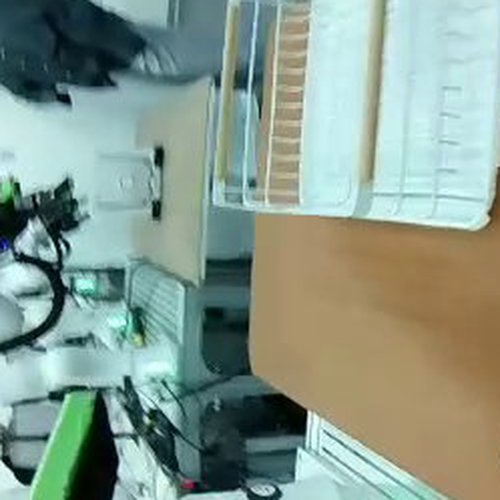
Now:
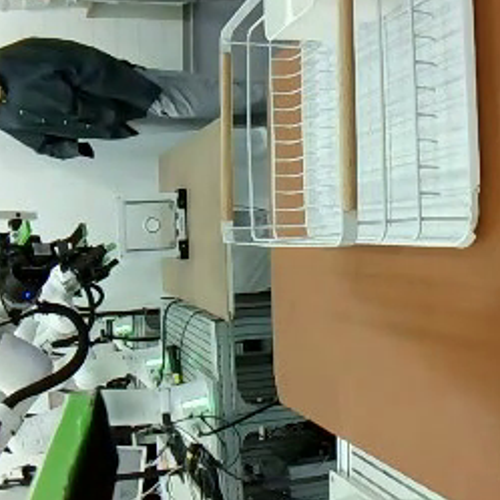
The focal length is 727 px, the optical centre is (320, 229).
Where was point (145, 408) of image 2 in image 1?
[106, 369]
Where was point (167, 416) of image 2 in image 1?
[129, 379]
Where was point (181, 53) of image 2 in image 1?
[167, 9]
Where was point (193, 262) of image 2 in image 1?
[165, 222]
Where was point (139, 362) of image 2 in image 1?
[100, 321]
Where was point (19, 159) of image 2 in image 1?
out of view
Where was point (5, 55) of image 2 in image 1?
out of view
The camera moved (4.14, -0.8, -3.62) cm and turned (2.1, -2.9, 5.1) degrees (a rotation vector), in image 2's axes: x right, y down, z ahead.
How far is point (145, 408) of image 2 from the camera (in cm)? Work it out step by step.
In image 1: (106, 369)
Lens distortion: too large to triangulate
Depth ~ 263.6 cm
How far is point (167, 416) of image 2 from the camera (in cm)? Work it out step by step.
In image 1: (129, 379)
Lens distortion: too large to triangulate
Depth ~ 247.0 cm
